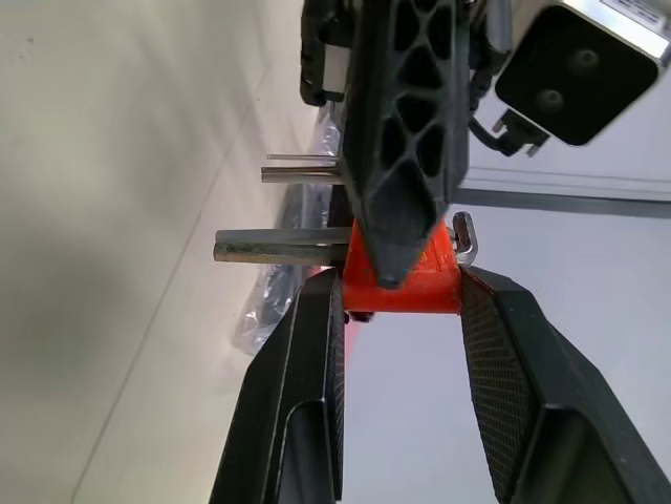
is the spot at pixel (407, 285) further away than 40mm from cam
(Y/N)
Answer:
Y.
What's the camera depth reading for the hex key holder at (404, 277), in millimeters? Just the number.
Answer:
87
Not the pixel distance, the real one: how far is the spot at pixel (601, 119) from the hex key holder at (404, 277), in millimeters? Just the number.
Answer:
102
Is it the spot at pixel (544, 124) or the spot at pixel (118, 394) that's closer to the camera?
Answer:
spot at pixel (544, 124)
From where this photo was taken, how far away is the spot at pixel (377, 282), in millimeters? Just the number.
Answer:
86
